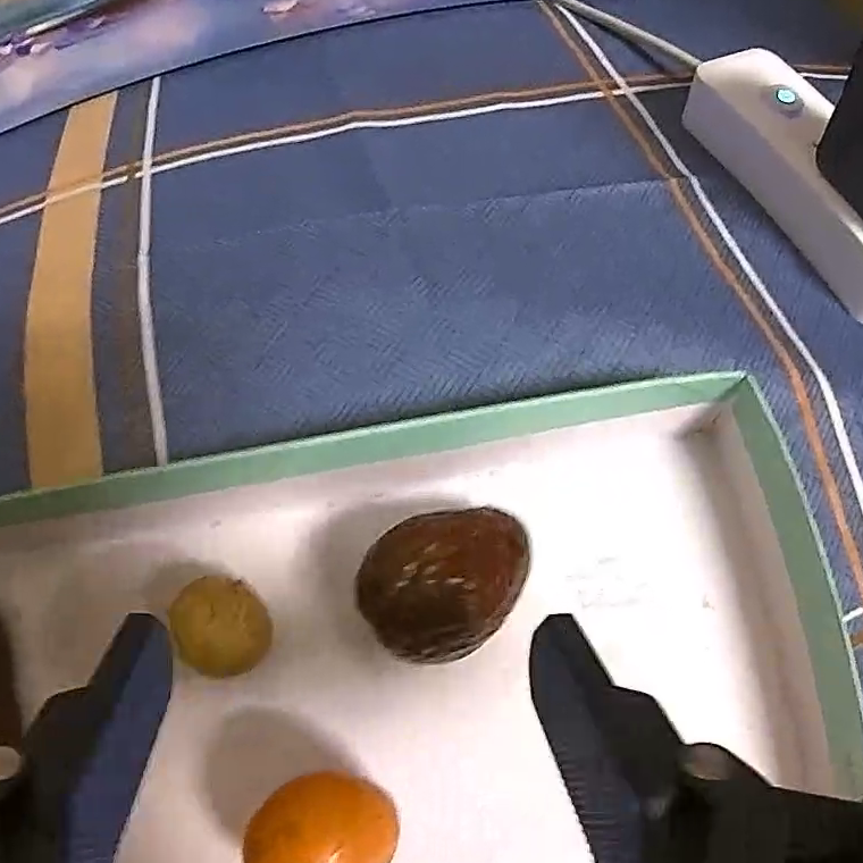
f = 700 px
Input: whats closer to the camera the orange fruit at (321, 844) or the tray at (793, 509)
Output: The orange fruit.
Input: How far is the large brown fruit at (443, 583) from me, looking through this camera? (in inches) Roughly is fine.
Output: 6 in.
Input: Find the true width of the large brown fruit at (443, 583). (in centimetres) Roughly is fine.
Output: 4 cm.
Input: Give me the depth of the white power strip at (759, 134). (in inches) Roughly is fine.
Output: 8 in.
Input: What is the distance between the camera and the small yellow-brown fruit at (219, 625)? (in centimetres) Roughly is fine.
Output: 15 cm.
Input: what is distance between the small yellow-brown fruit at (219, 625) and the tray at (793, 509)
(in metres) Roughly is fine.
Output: 0.14 m.
